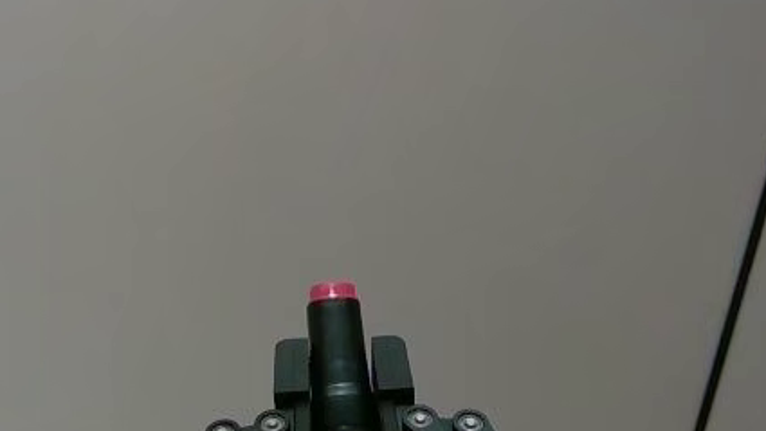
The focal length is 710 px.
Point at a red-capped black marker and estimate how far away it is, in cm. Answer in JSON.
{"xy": [346, 426], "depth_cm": 13.5}
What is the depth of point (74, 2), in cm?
33.5
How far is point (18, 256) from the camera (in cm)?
36.4
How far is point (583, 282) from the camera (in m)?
0.266
